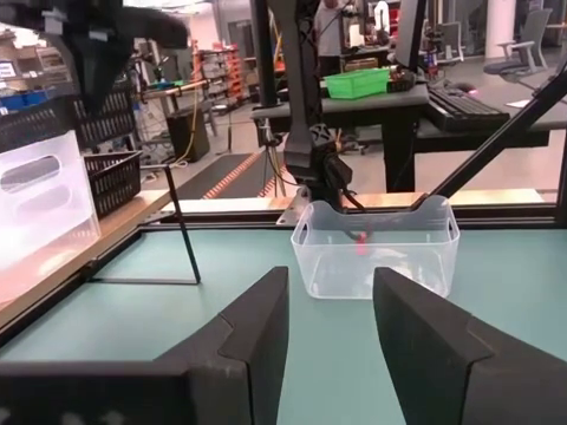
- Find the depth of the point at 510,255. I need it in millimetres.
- Roughly 494 millimetres from the viewpoint.
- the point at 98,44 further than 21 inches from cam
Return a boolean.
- False
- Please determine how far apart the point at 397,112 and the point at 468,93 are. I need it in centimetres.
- 31.5 centimetres
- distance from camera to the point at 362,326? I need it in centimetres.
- 42.3 centimetres or so.
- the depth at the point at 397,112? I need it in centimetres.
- It's 93.4 centimetres away.
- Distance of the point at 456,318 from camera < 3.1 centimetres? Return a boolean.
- False
